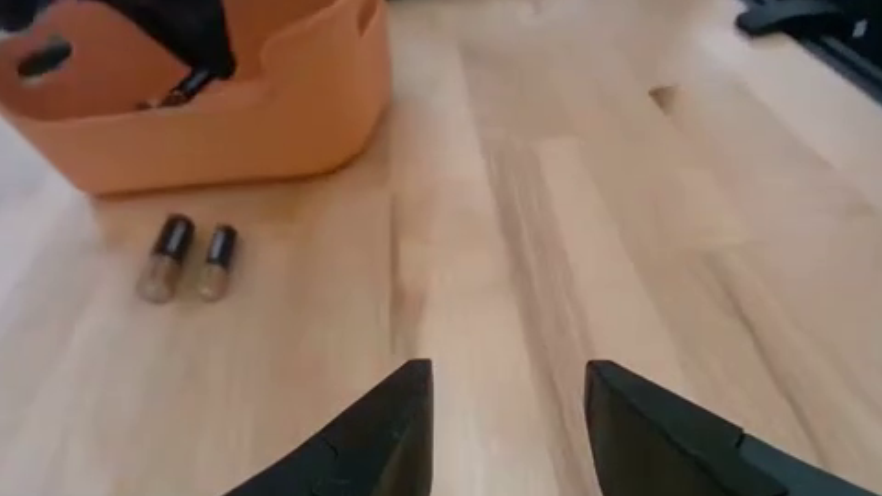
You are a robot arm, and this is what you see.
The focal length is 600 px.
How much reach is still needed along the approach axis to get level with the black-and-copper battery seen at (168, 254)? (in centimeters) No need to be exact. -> Looks like 15cm.
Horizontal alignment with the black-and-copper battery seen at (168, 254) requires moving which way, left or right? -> Pretty sure it's left.
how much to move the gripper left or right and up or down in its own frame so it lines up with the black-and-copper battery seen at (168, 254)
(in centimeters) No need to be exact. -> Move the gripper 14cm to the left and 2cm down.
